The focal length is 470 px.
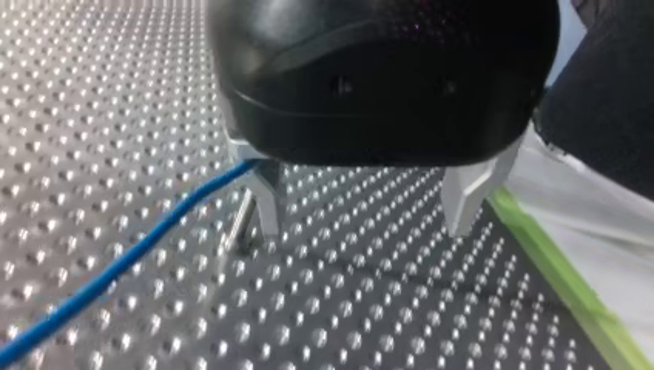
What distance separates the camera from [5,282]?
19.0 centimetres

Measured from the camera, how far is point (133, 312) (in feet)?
0.67

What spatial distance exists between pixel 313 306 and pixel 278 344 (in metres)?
0.03

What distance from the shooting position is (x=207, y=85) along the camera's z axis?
0.40m

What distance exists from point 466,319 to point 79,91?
295 millimetres

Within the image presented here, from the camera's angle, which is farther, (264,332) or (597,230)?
(597,230)

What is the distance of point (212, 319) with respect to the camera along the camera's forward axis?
0.22m

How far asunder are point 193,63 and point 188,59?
0.034ft

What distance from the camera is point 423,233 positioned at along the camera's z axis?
353mm

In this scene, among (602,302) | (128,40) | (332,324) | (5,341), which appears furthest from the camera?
(128,40)

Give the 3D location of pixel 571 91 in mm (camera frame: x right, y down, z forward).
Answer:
(392, -177, 772)

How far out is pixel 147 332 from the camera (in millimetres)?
199

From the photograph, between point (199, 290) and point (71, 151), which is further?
point (71, 151)

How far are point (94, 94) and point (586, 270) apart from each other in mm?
422

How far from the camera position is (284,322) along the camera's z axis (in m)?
0.23

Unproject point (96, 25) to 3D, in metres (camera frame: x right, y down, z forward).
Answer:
(-0.203, -0.150, 0.405)

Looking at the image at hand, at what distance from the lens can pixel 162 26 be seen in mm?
462

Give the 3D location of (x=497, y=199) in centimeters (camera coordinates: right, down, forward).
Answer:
(16.2, 0.0, 46.0)

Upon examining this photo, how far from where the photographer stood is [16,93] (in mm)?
288

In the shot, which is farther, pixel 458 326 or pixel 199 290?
pixel 458 326

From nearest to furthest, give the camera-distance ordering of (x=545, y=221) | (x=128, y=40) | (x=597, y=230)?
(x=128, y=40) → (x=545, y=221) → (x=597, y=230)

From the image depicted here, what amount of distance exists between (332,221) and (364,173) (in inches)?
3.46

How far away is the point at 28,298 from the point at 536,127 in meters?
0.82
